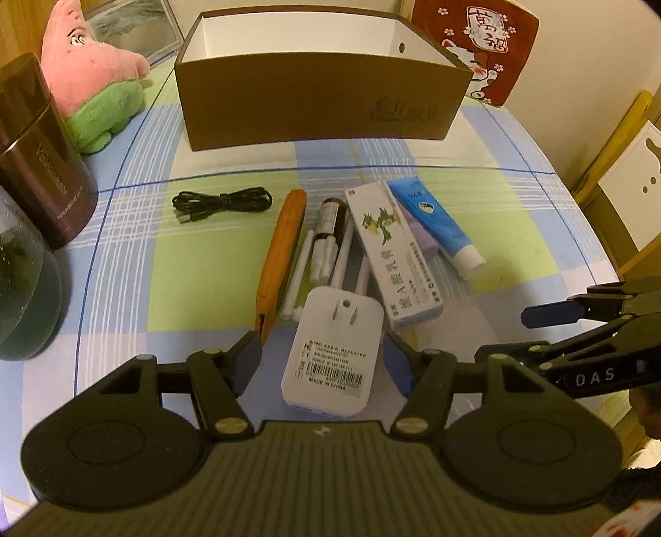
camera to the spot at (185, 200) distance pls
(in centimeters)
26.8
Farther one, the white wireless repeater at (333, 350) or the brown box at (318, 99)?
brown box
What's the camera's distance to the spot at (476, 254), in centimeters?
26.1
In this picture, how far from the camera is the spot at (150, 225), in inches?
10.8
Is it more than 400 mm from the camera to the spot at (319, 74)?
no
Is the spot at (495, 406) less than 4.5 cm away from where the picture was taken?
no
